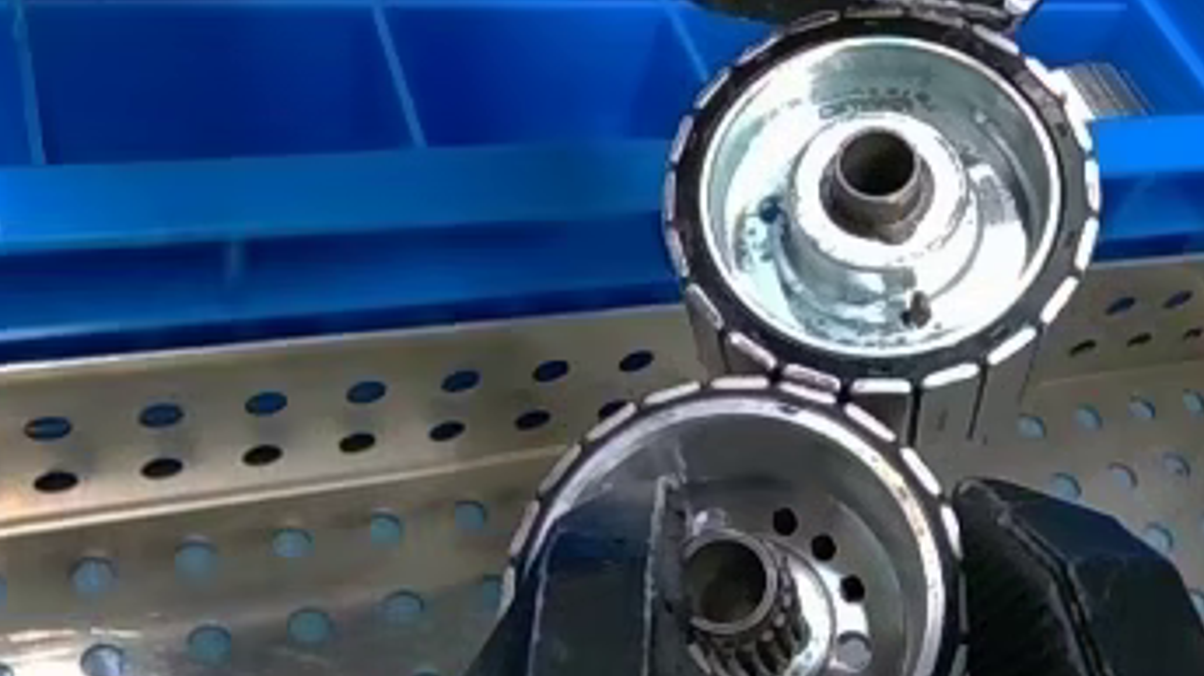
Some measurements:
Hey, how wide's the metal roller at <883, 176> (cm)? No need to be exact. 3
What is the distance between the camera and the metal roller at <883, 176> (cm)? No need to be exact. 11
